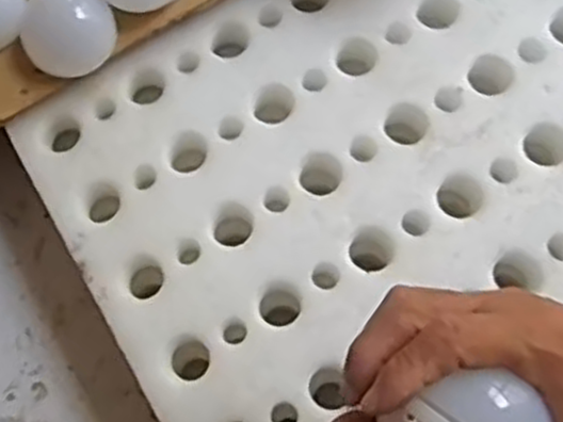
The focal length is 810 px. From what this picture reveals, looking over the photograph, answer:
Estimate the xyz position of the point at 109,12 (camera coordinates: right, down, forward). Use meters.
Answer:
(-0.121, -0.139, 0.547)

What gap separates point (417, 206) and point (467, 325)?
0.772 ft

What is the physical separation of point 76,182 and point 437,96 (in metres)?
0.261

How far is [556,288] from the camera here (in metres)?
0.538

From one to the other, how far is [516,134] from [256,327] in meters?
0.221

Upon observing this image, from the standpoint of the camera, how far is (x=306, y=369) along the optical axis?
528 mm

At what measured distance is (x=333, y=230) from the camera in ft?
1.798

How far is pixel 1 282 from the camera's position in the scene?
60.8 cm

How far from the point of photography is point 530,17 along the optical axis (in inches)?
23.50

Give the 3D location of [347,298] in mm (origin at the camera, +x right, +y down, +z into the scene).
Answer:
(41, 57, 540)

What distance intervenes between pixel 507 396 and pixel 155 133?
1.044ft

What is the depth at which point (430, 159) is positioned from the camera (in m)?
0.563

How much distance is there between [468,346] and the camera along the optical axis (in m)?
0.318

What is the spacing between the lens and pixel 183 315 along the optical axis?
0.531 meters

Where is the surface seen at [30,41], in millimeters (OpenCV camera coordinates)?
(-176, -120, 543)

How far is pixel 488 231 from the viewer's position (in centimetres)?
54.6

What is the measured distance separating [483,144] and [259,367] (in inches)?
8.41
